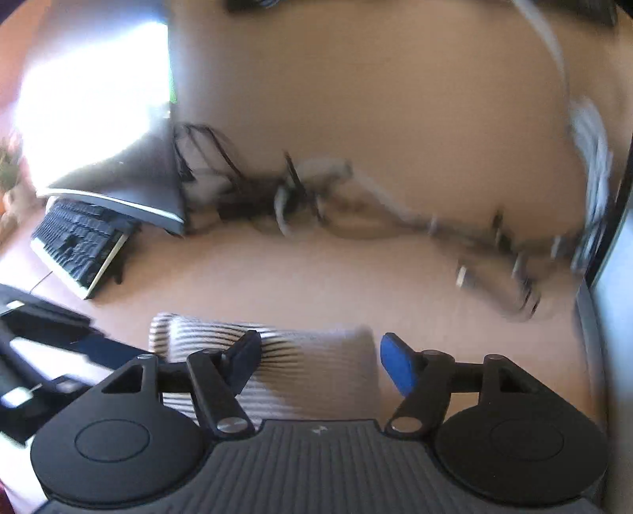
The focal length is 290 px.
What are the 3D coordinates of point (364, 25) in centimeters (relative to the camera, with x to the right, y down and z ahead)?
(4.3, -27.5, 24.2)

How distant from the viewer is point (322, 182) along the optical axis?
0.331m

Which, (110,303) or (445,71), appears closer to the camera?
(445,71)

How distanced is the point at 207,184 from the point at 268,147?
0.139 m

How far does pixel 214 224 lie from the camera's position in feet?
1.351

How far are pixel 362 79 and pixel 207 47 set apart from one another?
0.254m

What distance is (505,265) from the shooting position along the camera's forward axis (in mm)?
299

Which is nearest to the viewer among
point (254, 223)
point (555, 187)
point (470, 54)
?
point (470, 54)

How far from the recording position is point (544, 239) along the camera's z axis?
11.50 inches

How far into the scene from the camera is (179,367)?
8.0cm

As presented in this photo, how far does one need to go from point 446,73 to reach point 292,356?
1.029 ft

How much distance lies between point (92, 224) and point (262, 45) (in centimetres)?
36.6

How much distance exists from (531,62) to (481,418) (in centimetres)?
33.5

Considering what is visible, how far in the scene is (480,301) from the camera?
0.875 feet

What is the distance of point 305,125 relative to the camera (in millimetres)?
355

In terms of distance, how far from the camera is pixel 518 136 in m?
0.250

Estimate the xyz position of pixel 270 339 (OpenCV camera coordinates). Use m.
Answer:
(-0.024, 0.029, 0.120)

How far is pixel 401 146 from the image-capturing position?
32.3cm

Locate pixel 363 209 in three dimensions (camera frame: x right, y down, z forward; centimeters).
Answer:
(4.7, -7.7, 36.5)

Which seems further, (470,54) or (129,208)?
(129,208)

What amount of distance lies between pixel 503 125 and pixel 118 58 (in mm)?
400

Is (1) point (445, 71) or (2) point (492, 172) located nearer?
(1) point (445, 71)

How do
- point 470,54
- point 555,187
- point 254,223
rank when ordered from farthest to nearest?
point 254,223, point 555,187, point 470,54
